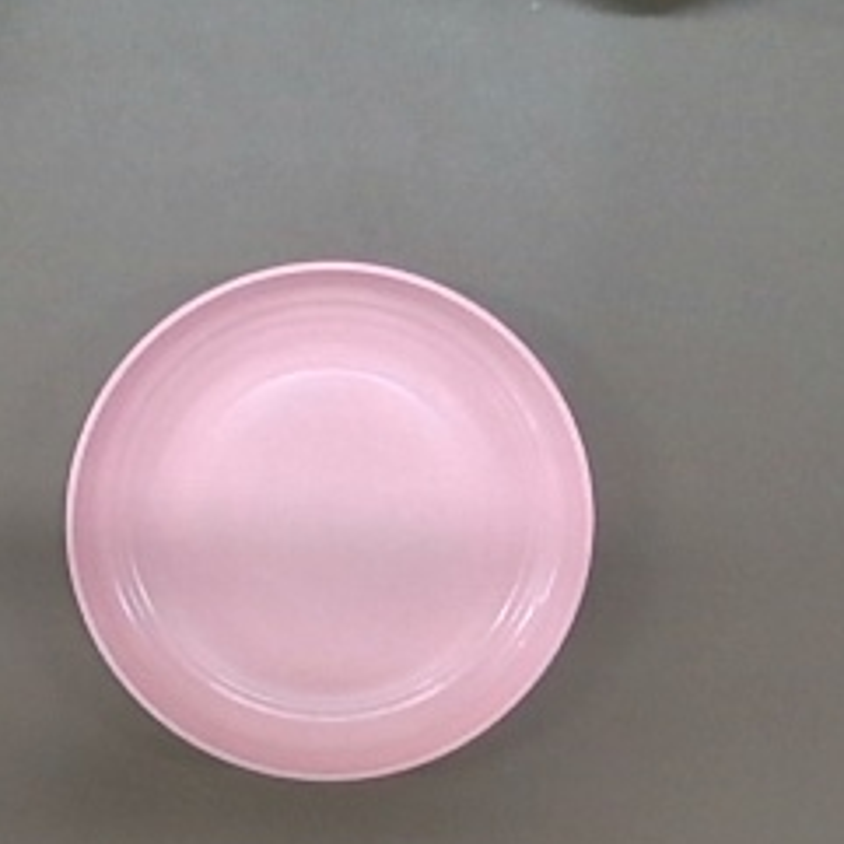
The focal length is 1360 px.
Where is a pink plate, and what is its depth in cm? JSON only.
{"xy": [330, 495], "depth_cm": 52.8}
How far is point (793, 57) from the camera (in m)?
0.485
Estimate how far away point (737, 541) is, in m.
0.534
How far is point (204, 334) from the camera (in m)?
0.504
